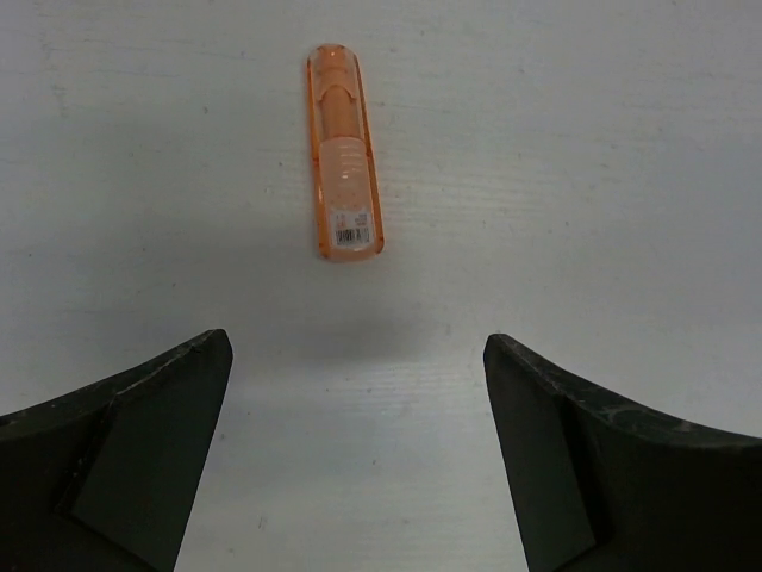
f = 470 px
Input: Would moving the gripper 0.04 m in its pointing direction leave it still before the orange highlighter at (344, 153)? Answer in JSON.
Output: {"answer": true}
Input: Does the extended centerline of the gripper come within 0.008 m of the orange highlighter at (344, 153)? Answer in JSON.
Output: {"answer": false}
